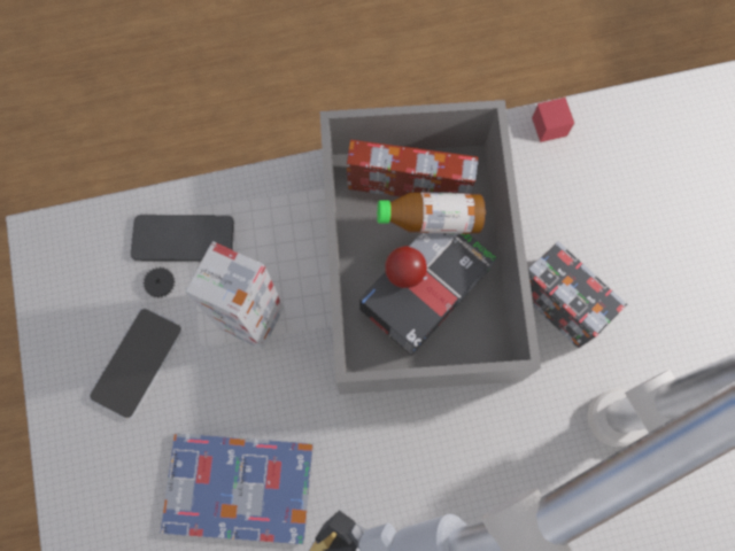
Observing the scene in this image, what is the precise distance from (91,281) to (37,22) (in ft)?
4.84

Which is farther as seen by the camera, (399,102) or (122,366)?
(399,102)

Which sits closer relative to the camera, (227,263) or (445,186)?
(227,263)

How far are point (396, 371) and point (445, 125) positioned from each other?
0.38 metres

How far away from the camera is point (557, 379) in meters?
1.05

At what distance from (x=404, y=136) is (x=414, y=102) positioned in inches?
42.52

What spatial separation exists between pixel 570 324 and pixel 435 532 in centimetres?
43.1

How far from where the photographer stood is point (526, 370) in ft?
3.08

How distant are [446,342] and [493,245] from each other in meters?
0.17

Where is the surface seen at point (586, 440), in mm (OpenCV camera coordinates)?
(304, 229, 1026)

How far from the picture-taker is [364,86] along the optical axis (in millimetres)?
2150

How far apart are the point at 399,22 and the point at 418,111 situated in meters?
1.29

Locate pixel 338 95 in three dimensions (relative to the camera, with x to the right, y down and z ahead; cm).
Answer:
(-8.5, -52.1, 214.1)

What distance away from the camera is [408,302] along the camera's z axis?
1.01 metres

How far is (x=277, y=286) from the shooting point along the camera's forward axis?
3.565 ft

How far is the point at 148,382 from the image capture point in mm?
1039

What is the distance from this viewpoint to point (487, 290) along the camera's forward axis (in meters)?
1.08

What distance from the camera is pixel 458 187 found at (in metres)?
1.06

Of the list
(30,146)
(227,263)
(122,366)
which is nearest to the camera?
(227,263)

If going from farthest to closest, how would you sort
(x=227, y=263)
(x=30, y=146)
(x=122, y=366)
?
1. (x=30, y=146)
2. (x=122, y=366)
3. (x=227, y=263)

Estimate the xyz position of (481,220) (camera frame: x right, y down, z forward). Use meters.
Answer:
(0.155, -0.074, 1.003)

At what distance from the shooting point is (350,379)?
3.048 ft
